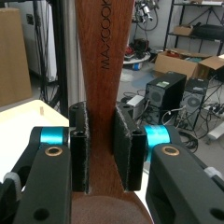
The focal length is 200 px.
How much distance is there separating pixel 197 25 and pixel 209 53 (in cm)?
40.0

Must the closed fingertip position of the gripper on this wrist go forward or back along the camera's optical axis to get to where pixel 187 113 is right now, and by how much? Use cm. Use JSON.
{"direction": "forward", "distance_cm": 160.7}

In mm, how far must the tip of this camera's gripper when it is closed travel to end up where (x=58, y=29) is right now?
1380

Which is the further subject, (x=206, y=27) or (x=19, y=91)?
(x=206, y=27)

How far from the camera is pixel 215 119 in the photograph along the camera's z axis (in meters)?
1.969

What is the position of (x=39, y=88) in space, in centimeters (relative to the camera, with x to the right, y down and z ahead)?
(-83.5, -26.6, 225.1)

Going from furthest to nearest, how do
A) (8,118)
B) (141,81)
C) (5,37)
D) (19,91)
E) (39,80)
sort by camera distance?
(141,81) → (39,80) → (19,91) → (5,37) → (8,118)

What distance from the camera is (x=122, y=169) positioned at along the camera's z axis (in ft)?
0.285

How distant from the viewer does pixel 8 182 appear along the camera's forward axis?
56mm

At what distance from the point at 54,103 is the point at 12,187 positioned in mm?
1527

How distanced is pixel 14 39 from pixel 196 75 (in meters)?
1.971

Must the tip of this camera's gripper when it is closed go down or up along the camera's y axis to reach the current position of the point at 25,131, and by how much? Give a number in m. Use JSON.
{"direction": "down", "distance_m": 0.054}

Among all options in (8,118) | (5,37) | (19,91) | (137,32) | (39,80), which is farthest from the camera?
(137,32)

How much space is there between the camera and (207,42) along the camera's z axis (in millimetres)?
2893

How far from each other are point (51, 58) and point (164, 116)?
1.144 metres

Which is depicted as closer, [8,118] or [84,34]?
[84,34]

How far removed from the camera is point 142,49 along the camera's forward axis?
3.276 metres

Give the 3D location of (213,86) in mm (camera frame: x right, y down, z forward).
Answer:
(1161, -300, 2579)

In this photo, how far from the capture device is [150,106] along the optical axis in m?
1.778

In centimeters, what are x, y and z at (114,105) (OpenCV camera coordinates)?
(0.1, -0.3, 9.4)

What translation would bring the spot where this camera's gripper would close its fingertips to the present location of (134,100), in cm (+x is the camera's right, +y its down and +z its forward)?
(19.8, -11.1, 175.8)

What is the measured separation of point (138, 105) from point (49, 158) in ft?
5.804

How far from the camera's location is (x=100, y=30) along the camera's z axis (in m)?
0.075

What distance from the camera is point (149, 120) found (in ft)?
6.034

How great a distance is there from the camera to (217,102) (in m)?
2.212

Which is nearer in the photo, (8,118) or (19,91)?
(8,118)

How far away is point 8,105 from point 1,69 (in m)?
0.391
